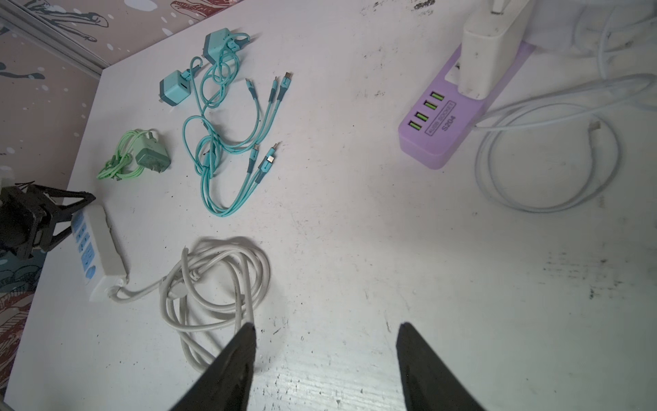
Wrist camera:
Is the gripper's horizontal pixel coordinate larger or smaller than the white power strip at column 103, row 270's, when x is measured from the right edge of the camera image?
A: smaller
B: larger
A
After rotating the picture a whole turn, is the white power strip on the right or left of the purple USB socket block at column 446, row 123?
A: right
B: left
B
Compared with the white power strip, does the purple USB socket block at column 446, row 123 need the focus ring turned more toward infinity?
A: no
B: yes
A
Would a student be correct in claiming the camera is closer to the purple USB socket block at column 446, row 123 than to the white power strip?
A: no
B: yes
B
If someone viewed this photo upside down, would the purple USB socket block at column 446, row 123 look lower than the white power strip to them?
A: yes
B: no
A
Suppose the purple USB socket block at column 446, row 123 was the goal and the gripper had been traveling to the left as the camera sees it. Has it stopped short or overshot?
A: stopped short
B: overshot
B
